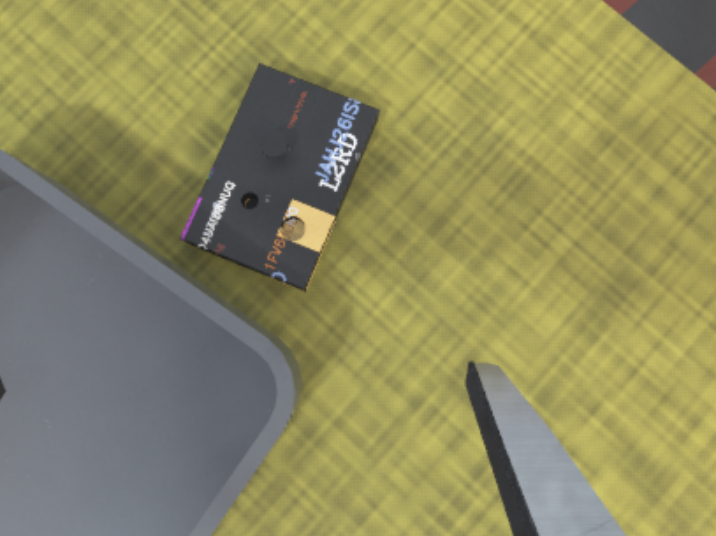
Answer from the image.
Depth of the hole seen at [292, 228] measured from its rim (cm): 0.5
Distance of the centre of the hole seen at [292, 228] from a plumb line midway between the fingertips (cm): 4.7
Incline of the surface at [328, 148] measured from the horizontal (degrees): 0
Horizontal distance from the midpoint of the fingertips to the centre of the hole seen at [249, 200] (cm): 5.7
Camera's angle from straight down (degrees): 8
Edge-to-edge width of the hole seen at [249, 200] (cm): 0.6
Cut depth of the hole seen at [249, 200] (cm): 0.9
